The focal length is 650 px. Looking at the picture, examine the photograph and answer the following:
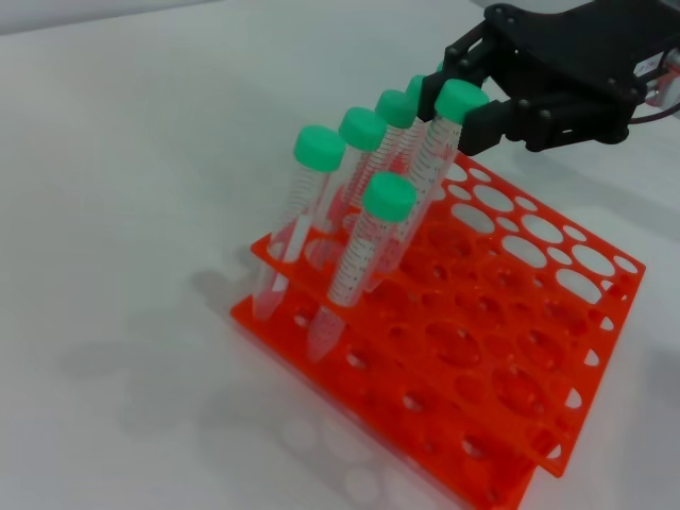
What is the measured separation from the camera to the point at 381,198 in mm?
271

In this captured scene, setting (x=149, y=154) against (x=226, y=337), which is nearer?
(x=226, y=337)

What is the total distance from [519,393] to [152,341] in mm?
179

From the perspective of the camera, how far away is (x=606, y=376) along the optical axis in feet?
1.356

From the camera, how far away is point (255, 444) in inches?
11.57

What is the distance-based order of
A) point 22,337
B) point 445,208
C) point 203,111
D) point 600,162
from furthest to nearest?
point 600,162
point 203,111
point 445,208
point 22,337

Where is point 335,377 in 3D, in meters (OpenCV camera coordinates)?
(0.001, 0.061, 0.328)

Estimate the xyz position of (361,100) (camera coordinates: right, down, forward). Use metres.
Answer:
(0.026, -0.143, 0.586)

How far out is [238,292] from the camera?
35.9 cm

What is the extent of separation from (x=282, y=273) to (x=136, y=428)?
0.306 feet

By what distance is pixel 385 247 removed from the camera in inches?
11.52

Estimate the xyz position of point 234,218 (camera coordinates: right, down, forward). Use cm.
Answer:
(-6.2, -2.5, 40.5)

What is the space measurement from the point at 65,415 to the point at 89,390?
0.016 m

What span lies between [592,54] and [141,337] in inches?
9.91

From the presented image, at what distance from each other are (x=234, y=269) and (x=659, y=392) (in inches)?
11.11

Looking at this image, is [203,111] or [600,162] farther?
[600,162]

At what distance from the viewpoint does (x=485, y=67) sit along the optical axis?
0.327 m

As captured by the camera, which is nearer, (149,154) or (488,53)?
(488,53)

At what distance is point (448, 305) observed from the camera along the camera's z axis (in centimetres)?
33.5

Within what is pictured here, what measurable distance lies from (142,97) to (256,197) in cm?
12.2

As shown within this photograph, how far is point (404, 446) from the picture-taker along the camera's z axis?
31.1 centimetres

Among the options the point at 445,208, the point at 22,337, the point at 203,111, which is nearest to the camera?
the point at 22,337

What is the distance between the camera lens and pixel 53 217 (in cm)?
35.5
